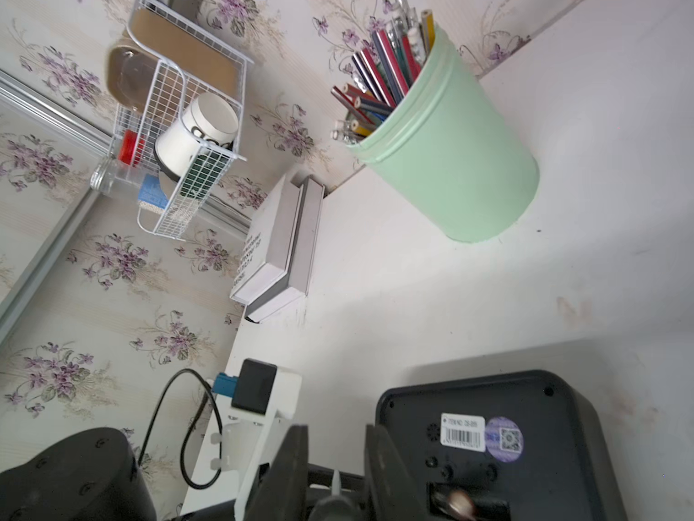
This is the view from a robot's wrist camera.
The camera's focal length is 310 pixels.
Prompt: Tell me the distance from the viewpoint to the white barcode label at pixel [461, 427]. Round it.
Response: 21cm.

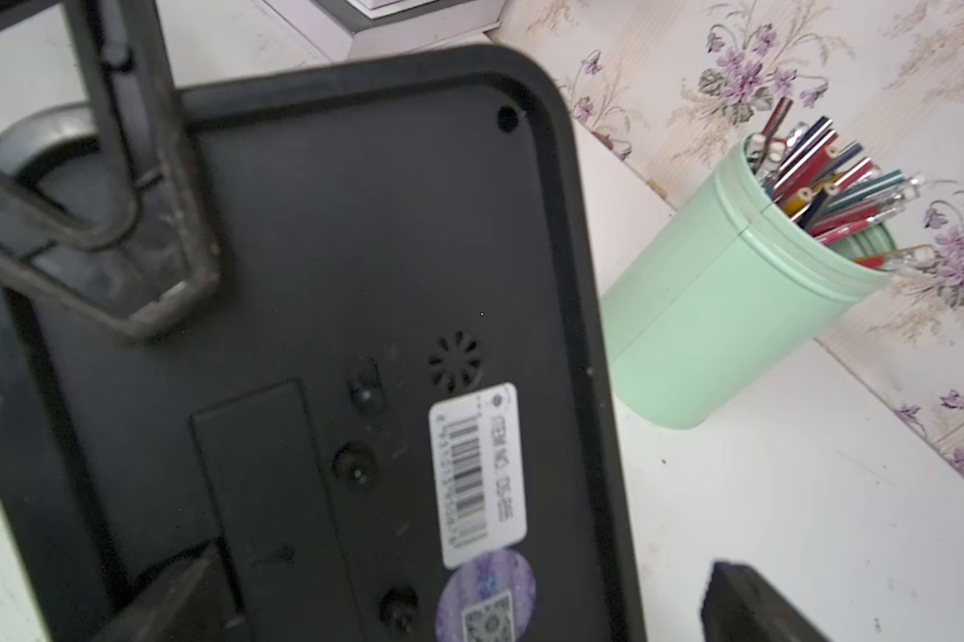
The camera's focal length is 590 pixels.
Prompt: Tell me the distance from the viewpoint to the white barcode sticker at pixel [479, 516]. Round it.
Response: 11cm.

